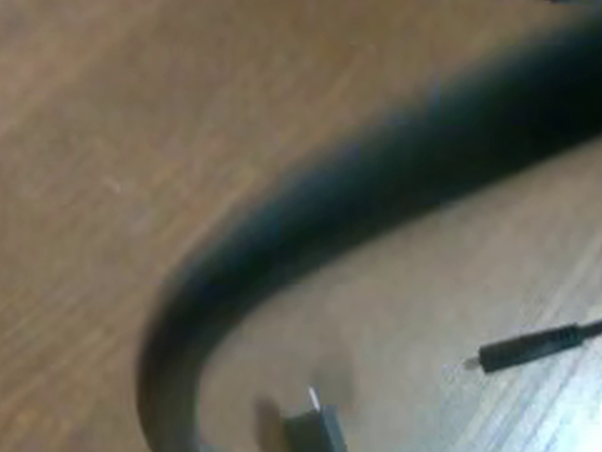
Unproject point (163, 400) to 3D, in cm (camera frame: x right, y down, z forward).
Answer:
(-5.5, 7.0, 32.0)

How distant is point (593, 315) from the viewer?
40.4 cm

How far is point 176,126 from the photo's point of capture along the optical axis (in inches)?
15.02

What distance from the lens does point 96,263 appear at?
0.34m

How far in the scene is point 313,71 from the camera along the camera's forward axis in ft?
1.38

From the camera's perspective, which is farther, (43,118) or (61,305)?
(43,118)

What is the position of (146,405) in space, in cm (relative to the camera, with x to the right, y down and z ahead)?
(-6.2, 7.2, 31.8)

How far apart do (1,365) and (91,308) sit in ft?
0.14

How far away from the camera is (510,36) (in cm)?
47.5

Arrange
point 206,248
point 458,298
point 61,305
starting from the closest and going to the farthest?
1. point 61,305
2. point 206,248
3. point 458,298

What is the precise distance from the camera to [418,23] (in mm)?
458

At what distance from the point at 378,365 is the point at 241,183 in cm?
10.4

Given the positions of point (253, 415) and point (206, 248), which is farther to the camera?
point (206, 248)

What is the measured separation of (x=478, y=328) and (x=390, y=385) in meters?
0.06

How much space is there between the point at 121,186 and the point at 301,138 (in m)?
0.09

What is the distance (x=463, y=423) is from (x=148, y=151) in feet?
0.61

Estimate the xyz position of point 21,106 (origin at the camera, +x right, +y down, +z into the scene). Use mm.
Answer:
(-126, -54, 362)

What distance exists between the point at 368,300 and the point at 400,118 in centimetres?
10.4

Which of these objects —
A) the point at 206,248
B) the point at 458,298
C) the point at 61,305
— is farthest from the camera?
the point at 458,298

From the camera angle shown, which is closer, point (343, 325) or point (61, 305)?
point (61, 305)

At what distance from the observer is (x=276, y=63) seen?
416 millimetres

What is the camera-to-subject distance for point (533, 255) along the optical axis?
1.342 feet

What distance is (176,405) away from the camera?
0.32 m
